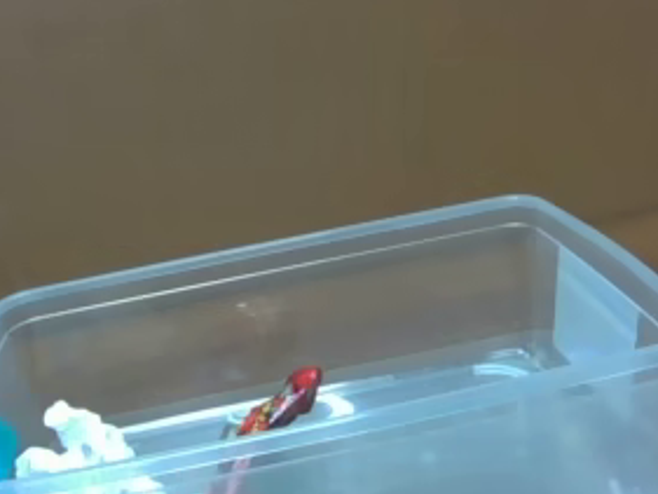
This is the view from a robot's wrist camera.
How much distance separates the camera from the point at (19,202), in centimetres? 57.3
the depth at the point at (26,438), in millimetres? 386
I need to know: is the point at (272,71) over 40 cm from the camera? Yes.
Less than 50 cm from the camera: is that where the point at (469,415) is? Yes.
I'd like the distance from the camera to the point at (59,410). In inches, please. 14.8
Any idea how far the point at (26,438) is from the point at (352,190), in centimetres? 32.6
